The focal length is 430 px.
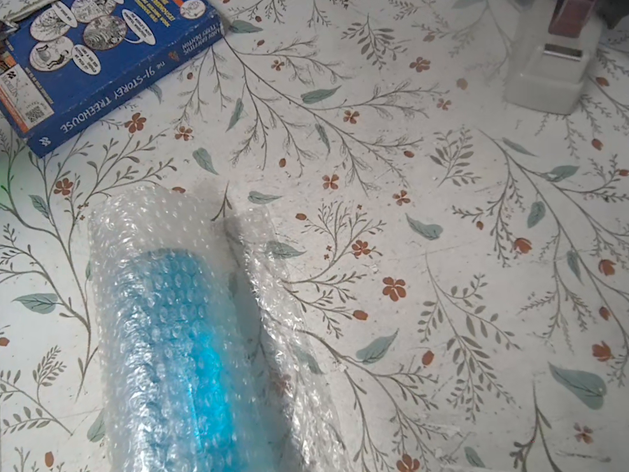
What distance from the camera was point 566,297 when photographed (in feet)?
0.918

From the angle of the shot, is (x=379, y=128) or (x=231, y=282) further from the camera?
(x=379, y=128)

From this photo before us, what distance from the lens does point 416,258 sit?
299 mm

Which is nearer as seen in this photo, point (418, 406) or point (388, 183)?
point (418, 406)

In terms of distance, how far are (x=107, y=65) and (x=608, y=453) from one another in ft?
1.457

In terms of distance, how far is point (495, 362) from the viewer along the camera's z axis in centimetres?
26.3

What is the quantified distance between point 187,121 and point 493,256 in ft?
0.862

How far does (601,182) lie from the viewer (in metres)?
0.319

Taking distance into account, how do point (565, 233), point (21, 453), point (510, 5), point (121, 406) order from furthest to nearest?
point (510, 5) > point (565, 233) > point (21, 453) > point (121, 406)

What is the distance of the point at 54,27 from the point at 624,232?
1.593 feet

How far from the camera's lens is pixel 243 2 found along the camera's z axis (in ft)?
1.442

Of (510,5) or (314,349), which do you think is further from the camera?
(510,5)

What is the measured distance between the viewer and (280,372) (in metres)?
0.267

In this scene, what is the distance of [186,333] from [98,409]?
0.089m

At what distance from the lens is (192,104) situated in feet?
1.244

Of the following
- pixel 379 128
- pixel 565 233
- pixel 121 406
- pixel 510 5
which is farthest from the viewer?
pixel 510 5

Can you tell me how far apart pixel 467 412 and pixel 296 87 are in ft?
0.901

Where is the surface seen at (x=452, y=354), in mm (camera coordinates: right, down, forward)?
(86, 70, 267)

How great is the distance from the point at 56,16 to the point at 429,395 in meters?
0.433

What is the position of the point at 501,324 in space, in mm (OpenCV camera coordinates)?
(120, 54, 274)

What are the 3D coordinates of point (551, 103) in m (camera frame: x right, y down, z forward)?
(0.182, -0.094, 0.342)

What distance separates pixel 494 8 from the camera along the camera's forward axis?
0.411 m

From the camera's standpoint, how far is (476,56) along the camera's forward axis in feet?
1.262
